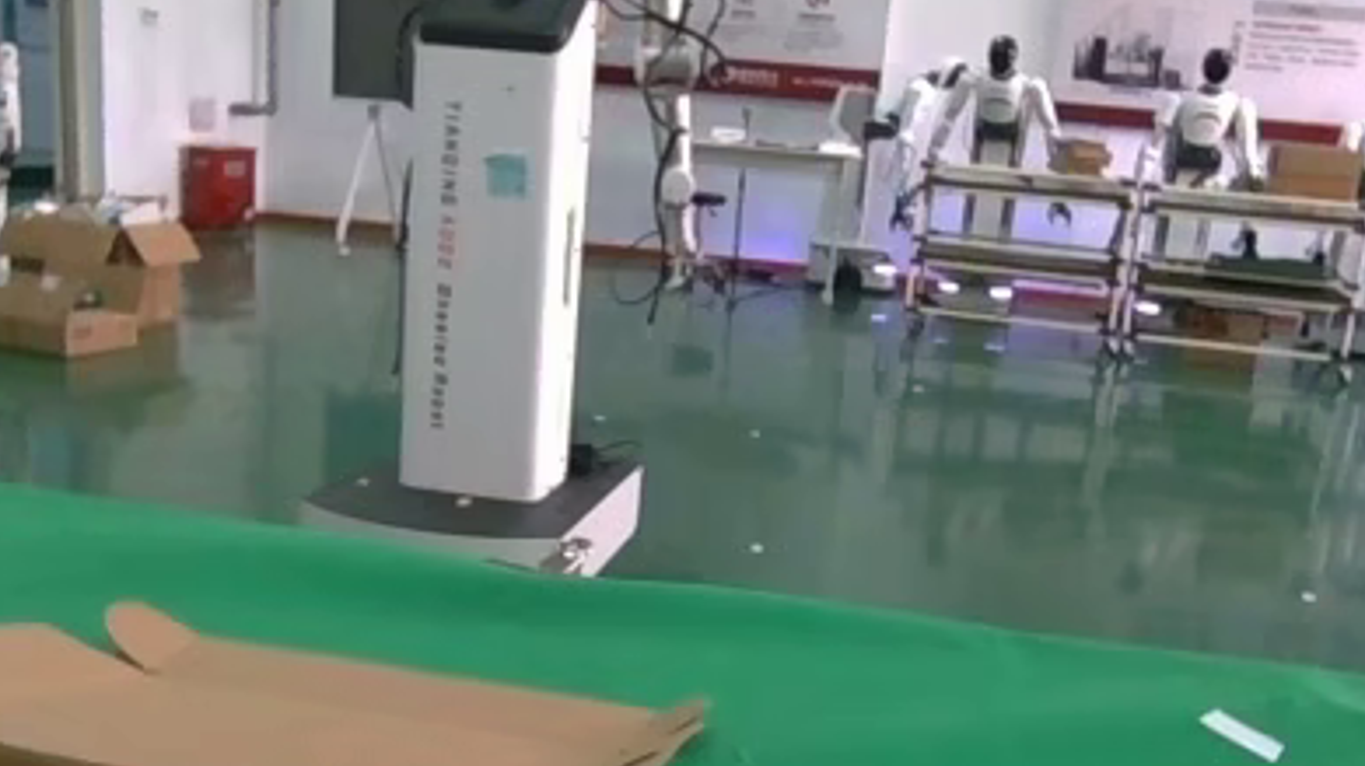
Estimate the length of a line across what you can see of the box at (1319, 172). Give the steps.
Actual span ≈ 35.6 cm
Edges: (1270, 166), (1361, 178)
Apparent span = √((1361 − 1270)² + (178 − 166)²) = 92 px
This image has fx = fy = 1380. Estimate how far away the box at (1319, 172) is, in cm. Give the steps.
Distance from the camera = focal length × actual span ÷ apparent span = 1380 × 35.6 ÷ 92 = 534.0 cm
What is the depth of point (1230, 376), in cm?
554.1
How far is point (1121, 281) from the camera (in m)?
5.730
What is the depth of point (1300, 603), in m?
3.198
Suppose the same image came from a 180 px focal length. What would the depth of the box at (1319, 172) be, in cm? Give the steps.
Distance from the camera = focal length × actual span ÷ apparent span = 180 × 35.6 ÷ 92 = 69.7 cm
